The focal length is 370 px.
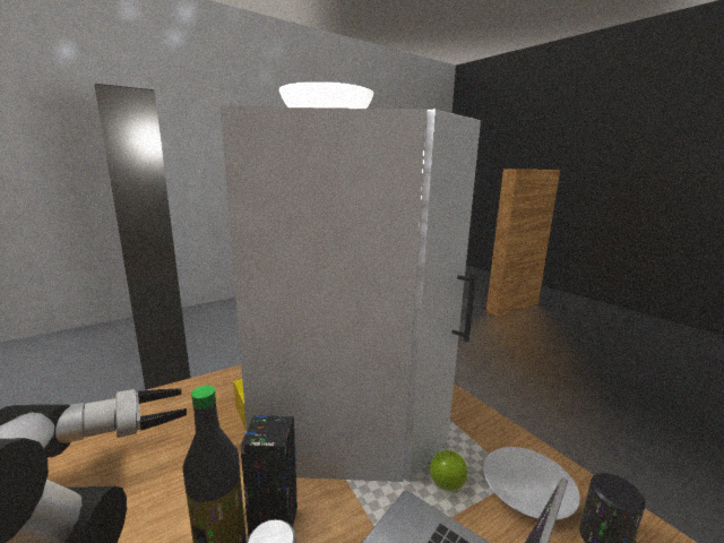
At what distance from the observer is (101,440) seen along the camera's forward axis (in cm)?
82.3

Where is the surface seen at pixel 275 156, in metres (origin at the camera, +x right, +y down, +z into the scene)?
(-0.133, -0.177, 0.565)

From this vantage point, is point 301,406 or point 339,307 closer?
point 339,307

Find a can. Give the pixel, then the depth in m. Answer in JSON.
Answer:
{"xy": [611, 510], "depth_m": 0.570}

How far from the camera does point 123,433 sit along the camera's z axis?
672 millimetres

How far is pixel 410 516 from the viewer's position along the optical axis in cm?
64.7

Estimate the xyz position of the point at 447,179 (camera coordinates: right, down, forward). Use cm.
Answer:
(14.0, -15.2, 60.4)

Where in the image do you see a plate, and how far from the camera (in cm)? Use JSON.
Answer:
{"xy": [528, 481], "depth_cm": 73.4}

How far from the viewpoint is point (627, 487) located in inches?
23.52

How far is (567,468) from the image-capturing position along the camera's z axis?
2.531 ft

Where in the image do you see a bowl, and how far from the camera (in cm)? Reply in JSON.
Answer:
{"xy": [326, 95], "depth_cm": 64.7}

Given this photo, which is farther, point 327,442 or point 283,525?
point 327,442

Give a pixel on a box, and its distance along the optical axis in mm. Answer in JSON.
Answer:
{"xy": [269, 471], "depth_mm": 565}

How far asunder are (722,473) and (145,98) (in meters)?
2.886

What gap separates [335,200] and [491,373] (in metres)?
2.129

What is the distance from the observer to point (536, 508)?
2.216 feet

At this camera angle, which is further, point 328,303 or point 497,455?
point 497,455

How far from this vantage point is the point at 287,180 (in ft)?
1.886

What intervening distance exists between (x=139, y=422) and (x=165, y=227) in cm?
108.3

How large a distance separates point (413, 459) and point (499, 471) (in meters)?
0.187

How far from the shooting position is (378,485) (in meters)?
0.721
